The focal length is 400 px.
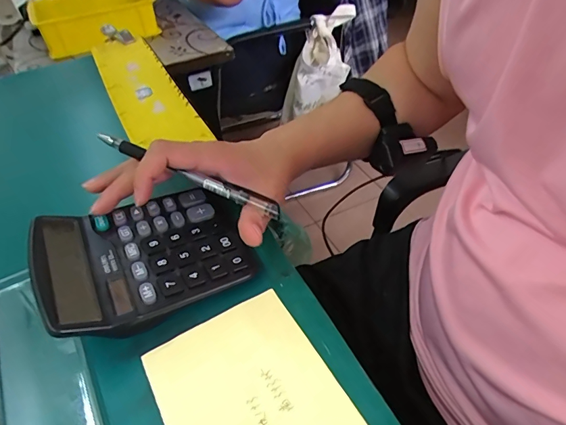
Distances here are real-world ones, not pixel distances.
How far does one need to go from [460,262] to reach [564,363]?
0.10 metres

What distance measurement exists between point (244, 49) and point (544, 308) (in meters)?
1.00

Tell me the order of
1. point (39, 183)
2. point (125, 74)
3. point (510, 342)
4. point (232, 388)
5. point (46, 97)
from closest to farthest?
point (232, 388) < point (510, 342) < point (125, 74) < point (46, 97) < point (39, 183)

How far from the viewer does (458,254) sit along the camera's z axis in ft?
1.10

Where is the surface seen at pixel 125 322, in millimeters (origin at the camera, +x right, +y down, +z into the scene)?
(-103, 72, 264)

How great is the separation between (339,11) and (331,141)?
819 millimetres

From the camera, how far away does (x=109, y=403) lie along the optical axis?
0.807 feet

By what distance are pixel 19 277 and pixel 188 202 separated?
0.14m

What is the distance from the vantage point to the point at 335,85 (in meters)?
1.18

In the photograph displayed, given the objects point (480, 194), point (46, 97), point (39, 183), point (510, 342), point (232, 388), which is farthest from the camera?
point (39, 183)

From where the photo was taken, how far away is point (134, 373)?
26.4cm

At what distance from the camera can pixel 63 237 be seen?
312mm

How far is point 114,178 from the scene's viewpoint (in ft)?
1.08

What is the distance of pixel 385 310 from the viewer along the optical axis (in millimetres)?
449

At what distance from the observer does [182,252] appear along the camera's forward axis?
307 millimetres

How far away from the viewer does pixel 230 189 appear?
308mm

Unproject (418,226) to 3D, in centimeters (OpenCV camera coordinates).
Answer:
(17.6, 1.8, 52.5)

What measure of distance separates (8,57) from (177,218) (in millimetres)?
762

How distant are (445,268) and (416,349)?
0.369ft

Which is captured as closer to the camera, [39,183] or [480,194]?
[480,194]

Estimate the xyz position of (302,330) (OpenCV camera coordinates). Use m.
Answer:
(0.014, 0.082, 0.282)

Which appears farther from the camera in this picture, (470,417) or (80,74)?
(80,74)
